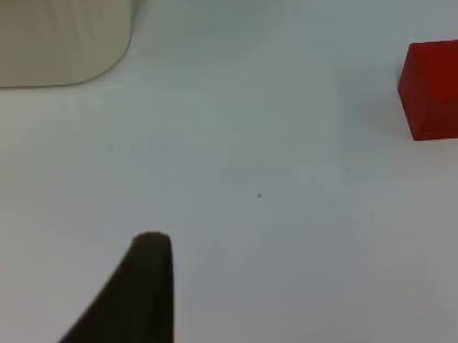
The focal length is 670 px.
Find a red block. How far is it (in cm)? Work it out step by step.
Position in the image: (450, 90)
Endpoints: (447, 40), (454, 137)
Size in the image = √((454 − 447)² + (137 − 40)²) = 97 px
Actual size ≈ 6.6 cm
Depth = focal length × actual size / size in the image = 670 × 6.6 / 97 = 45.6 cm
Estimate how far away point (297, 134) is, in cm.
47.5
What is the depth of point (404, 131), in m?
0.47
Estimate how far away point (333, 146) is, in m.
0.47
